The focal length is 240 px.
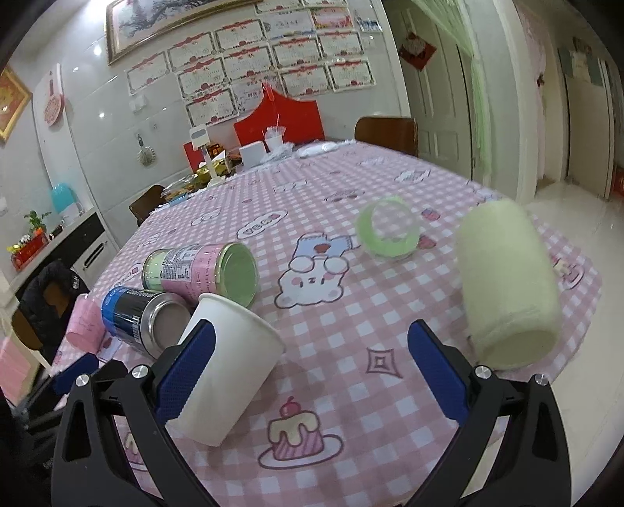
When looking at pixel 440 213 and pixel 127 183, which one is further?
pixel 127 183

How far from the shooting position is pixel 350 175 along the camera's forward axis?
1.621 ft

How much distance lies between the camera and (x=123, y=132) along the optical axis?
94.8cm

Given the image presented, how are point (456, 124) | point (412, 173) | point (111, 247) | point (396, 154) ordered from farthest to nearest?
point (456, 124) > point (111, 247) > point (396, 154) > point (412, 173)

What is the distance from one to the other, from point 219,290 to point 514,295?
207mm

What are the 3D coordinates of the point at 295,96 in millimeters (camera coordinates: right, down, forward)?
(-85, -873, 1123)

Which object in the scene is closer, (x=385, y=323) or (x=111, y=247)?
(x=385, y=323)

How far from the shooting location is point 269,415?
137 millimetres

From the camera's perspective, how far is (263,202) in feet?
1.58

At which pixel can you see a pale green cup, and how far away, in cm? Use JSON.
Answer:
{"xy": [507, 285], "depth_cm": 9.9}

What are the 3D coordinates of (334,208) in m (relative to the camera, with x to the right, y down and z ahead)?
(0.038, -0.074, 0.378)

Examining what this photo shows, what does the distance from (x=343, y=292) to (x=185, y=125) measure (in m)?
1.33

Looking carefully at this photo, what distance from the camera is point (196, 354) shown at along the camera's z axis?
0.291 feet

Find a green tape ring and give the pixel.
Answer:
[388, 232]

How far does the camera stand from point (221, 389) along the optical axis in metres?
0.12

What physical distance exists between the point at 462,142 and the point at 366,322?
7.495 feet

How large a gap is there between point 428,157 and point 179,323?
2536 mm

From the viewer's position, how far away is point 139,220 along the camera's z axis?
0.74 m

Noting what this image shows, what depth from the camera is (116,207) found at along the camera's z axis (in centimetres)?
115.0
